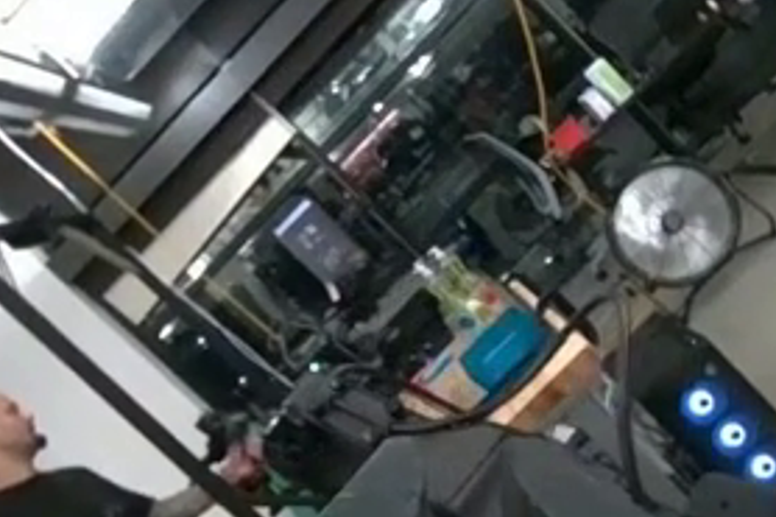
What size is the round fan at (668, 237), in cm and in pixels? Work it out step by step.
Physical size ~ 48.9 cm
Opposite edges: (647, 281), (702, 171)
Size in pixels = sqrt((702 - 647)**2 + (281 - 171)**2) = 123 px
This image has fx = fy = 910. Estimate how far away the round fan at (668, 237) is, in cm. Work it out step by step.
Distance from the camera = focal length * physical size / size in pixels = 910 * 48.9 / 123 = 361.8 cm
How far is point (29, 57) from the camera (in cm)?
289.6
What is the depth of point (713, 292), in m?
3.83
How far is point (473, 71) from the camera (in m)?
4.55
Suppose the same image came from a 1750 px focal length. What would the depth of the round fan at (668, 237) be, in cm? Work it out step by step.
Distance from the camera = focal length * physical size / size in pixels = 1750 * 48.9 / 123 = 695.7 cm
